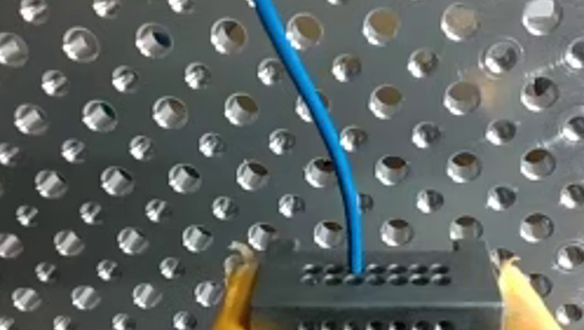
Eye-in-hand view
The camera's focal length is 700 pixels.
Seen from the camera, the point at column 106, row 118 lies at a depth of 209 mm.
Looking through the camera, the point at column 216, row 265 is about 219 mm away.
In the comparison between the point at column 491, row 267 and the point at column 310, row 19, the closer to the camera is the point at column 491, row 267.
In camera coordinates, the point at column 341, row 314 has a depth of 115 mm.
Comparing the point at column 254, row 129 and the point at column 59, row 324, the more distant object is the point at column 59, row 324.
